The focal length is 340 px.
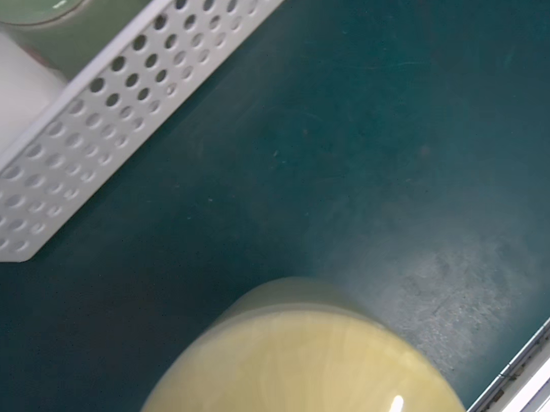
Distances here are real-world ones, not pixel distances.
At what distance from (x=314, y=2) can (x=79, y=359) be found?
28.4 cm

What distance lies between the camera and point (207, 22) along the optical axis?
210 mm

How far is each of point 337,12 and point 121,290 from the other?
23.8 cm

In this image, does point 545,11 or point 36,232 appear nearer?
point 36,232

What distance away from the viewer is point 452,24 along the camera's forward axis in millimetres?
256

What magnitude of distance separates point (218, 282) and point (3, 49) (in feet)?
0.685

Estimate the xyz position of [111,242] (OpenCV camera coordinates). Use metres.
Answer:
(-0.111, 0.026, 0.247)

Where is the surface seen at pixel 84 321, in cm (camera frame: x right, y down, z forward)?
(-12.8, 7.5, 23.9)

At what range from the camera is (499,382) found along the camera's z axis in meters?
0.210

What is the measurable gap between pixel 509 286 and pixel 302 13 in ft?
0.769

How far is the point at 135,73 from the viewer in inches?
7.96

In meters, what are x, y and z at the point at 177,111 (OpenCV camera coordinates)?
(-0.066, -0.059, 0.258)

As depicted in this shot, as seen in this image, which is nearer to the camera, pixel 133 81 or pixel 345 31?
pixel 133 81

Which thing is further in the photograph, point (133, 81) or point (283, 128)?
point (283, 128)

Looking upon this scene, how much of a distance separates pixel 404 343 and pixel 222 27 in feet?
0.678

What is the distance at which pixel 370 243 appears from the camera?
0.767 feet

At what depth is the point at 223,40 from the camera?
0.769ft

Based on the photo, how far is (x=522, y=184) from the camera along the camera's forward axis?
0.762 ft

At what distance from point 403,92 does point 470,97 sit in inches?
1.93

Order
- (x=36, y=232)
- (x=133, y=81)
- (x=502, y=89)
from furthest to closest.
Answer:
(x=502, y=89) > (x=36, y=232) > (x=133, y=81)

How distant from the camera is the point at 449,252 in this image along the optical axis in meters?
0.228

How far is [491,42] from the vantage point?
25.2 centimetres

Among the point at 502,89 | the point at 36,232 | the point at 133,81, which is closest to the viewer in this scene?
the point at 133,81
